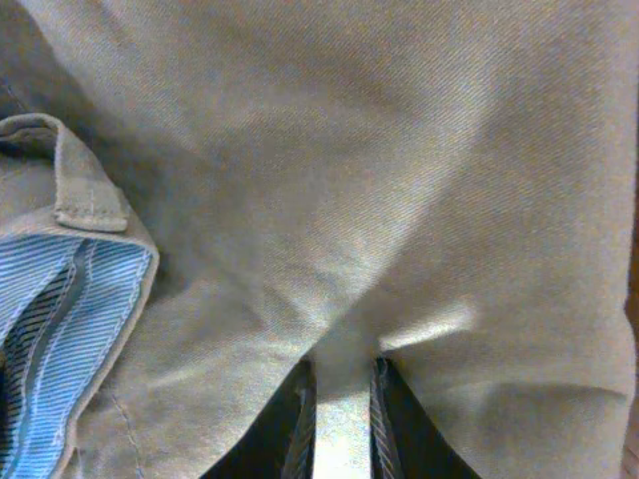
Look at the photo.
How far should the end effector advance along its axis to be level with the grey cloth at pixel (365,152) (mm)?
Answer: 9 millimeters.
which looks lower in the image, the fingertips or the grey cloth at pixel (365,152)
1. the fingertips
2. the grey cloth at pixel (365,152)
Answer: 1.
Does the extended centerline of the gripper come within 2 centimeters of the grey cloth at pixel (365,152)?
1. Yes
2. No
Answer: 2.
